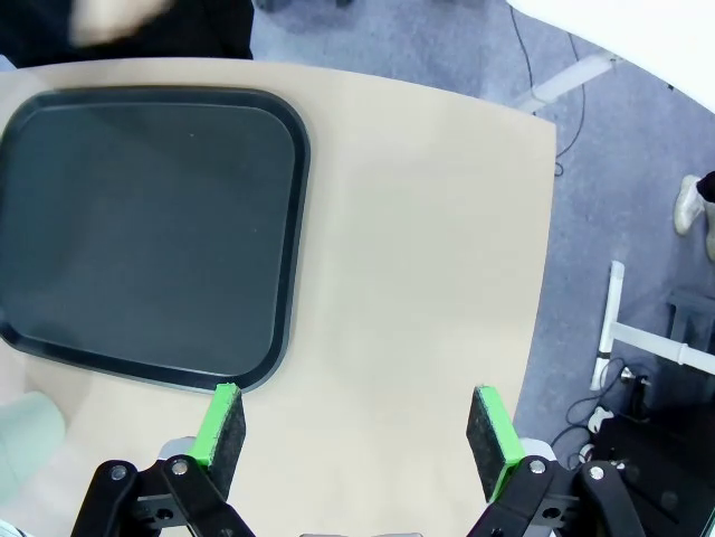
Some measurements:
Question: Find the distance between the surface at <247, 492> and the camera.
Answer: 36.1 cm

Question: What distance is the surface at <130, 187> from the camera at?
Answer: 32.1 cm

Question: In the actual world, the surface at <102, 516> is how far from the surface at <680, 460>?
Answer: 147.2 cm

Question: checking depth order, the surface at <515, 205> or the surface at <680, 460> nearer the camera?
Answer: the surface at <515, 205>

